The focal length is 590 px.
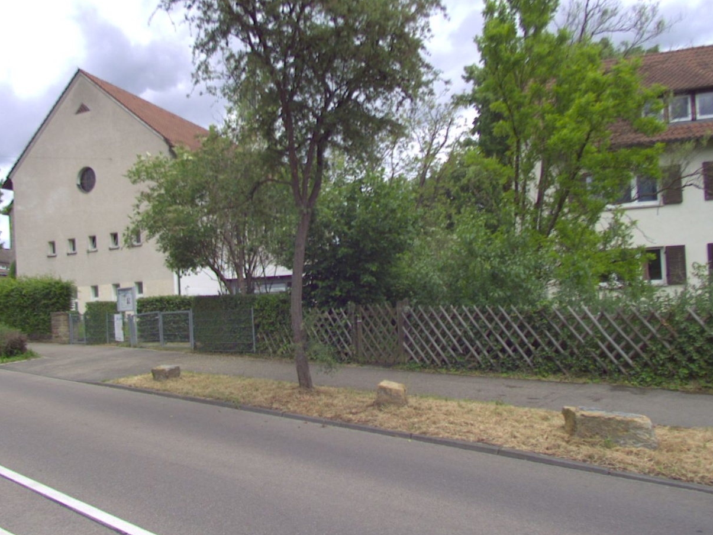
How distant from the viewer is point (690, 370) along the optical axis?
29.0ft

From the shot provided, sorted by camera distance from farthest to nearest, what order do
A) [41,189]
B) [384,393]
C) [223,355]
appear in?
[41,189] > [223,355] > [384,393]

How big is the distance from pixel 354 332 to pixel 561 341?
13.3ft

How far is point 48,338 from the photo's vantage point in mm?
20696

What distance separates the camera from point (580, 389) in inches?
358

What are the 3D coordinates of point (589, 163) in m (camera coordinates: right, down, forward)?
(5.19, -2.27, 14.22)

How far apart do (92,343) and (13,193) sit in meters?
21.5

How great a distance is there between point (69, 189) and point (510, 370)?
31.3m

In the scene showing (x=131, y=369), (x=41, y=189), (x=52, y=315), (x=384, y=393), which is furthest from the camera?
(x=41, y=189)

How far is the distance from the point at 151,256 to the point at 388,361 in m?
23.3

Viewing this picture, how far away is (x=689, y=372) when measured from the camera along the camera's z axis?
8848mm

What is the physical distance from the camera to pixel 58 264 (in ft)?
111

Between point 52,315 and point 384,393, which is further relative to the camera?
point 52,315

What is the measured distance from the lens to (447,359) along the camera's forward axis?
11071 mm

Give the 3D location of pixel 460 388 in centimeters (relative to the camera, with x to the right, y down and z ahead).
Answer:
(159, 184, 940)

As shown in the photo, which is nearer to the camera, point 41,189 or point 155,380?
point 155,380

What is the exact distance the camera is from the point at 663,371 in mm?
9071

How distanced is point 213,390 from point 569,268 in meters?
6.84

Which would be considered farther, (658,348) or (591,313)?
(591,313)

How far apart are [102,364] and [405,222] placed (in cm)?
810

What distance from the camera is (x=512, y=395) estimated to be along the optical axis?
28.7 ft

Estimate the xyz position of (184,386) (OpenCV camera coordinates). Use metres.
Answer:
(-2.99, 2.01, 9.87)

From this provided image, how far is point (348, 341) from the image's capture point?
1242 cm
